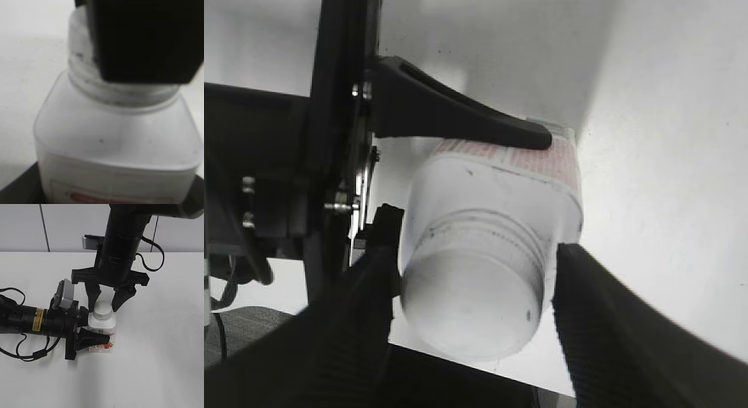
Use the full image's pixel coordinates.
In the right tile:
What's the camera depth reading for the cap located at column 472, row 298? (in m) -> 0.104 m
